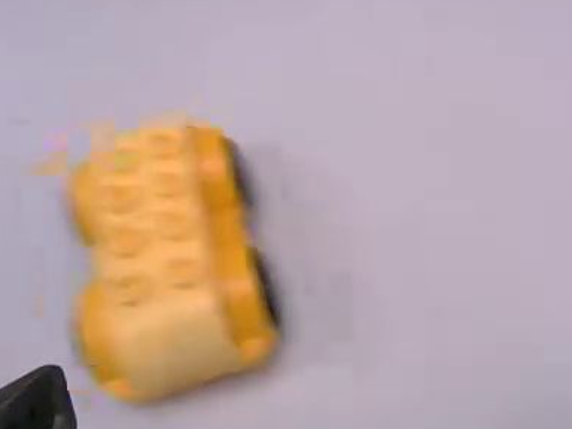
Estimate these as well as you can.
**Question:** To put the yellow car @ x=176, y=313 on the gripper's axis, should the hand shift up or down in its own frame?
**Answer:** down

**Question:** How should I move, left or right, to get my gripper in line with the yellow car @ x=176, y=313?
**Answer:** left

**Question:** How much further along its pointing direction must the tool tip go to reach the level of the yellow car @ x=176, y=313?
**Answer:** 6.6cm

